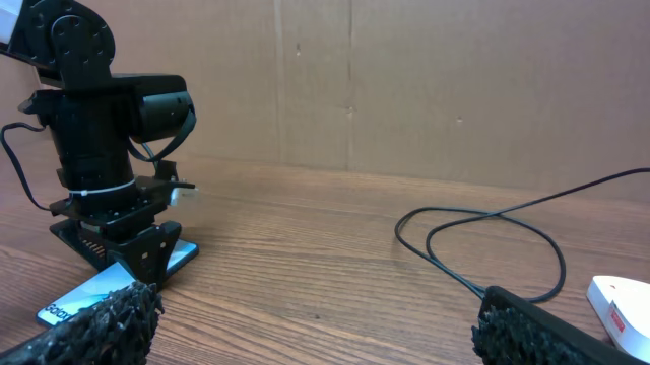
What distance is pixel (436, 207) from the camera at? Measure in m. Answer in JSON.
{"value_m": 0.518}
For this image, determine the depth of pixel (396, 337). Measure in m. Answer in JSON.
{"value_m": 0.303}
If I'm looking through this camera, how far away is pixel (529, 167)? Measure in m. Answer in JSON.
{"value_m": 0.557}
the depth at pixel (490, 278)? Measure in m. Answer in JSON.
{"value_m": 0.371}
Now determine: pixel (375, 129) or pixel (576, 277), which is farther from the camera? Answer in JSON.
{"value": "pixel (375, 129)"}
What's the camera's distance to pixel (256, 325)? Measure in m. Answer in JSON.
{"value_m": 0.319}
